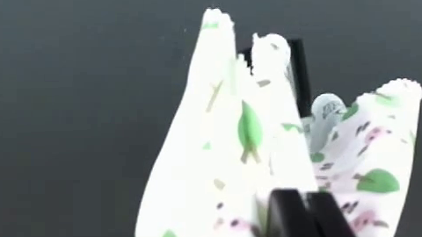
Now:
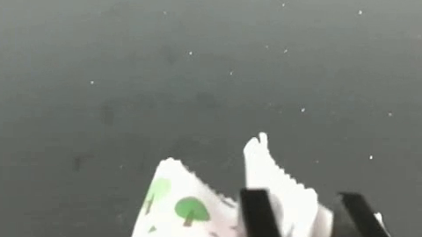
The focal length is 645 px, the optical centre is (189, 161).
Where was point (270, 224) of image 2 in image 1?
on the gripper
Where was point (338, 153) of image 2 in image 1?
out of view
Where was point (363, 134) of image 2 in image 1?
out of view
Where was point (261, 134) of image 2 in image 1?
out of view
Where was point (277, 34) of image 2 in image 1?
out of view
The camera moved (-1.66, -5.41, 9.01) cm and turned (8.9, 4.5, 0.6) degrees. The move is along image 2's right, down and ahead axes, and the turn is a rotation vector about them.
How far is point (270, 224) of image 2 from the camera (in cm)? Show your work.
Same point in image 1: it moves with the camera, so can't triangulate
Depth by eye ≈ 14.7 cm
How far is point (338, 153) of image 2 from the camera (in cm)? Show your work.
Same point in image 1: out of view, so can't triangulate
Depth by eye ≈ 43.0 cm
